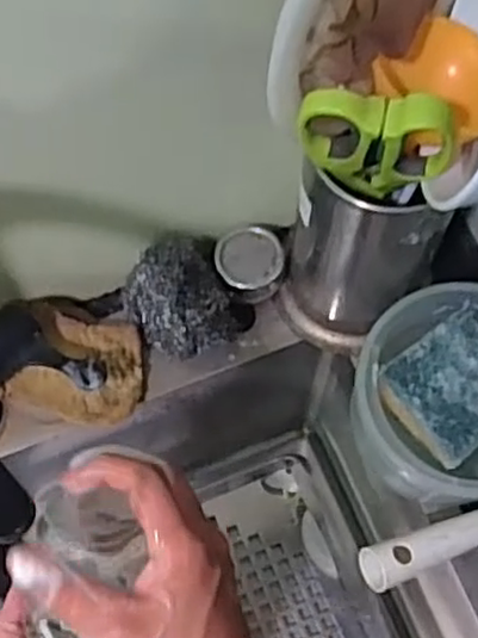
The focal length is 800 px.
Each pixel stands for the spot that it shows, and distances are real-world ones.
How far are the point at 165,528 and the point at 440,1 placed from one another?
321 millimetres

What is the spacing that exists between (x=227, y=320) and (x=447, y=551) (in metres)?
0.221

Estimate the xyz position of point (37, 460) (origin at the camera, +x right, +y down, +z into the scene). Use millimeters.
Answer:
(-147, 104, 574)

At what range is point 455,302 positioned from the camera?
536 mm

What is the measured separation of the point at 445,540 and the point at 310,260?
20.8 centimetres

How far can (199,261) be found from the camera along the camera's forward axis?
1.894 feet

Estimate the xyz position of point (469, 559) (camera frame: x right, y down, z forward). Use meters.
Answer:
(0.161, 0.168, 0.534)

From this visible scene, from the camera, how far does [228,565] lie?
0.402 metres

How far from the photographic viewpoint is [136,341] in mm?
583

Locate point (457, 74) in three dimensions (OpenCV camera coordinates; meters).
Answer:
(0.118, -0.128, 0.461)

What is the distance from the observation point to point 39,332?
1.777 feet

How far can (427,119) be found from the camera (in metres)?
0.396

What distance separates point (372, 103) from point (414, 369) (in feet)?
0.589

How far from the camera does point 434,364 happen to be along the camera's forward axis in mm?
518

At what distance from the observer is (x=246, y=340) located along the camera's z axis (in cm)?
60.8

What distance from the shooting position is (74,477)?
0.405 m
